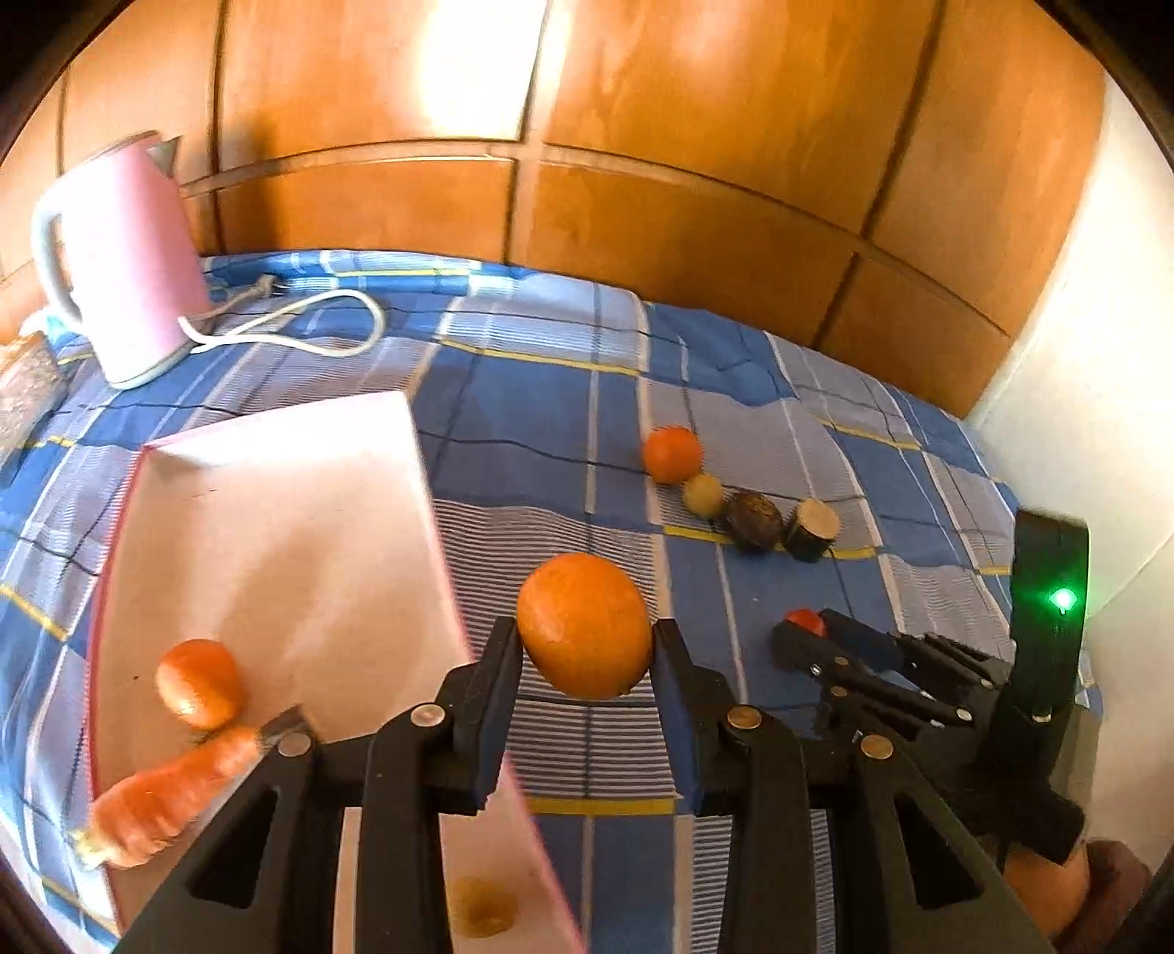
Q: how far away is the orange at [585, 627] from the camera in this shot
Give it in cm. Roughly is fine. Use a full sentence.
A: In camera coordinates, the orange at [585, 627] has a depth of 10 centimetres.
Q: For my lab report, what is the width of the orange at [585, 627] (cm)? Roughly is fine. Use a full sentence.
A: The estimated width of the orange at [585, 627] is 3 centimetres.
